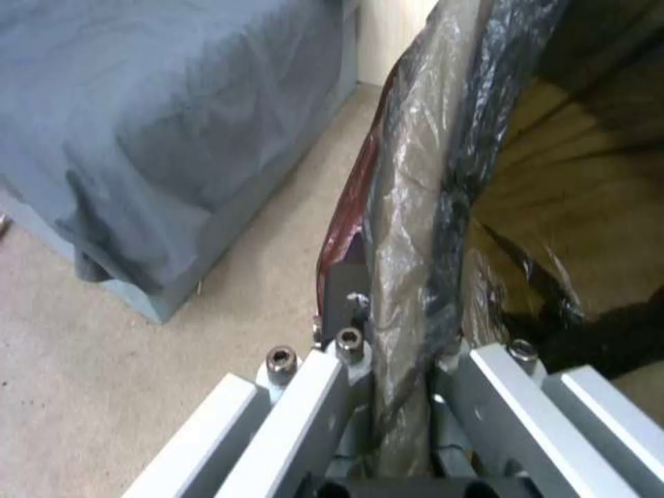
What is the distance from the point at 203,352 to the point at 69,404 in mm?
208

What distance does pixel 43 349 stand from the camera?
1.927ft

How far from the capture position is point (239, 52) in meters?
0.54

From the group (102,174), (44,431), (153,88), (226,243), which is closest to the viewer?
(102,174)

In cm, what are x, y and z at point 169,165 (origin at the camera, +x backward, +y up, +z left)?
(-45.6, 8.7, 22.0)

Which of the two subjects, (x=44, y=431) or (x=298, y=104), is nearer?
(x=44, y=431)

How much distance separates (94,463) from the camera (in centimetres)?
47.0

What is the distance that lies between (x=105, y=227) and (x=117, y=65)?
0.645 ft

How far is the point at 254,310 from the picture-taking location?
1.960ft

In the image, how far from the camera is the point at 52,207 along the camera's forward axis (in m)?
0.40

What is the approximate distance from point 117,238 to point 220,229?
0.23 metres

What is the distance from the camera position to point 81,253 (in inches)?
16.31

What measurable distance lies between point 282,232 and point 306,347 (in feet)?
0.72

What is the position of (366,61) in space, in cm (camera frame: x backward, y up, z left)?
(-99.3, 41.9, -9.7)

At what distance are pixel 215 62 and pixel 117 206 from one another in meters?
0.22

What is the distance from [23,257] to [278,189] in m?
0.56

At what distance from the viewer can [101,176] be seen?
0.39m

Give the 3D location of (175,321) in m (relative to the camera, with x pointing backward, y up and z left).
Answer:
(-0.599, -0.092, 0.279)

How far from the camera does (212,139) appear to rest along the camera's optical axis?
0.52m

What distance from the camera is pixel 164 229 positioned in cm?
44.0

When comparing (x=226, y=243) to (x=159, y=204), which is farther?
(x=226, y=243)

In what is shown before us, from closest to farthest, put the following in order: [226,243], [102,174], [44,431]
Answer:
[102,174] → [44,431] → [226,243]

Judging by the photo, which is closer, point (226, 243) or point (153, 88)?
point (153, 88)
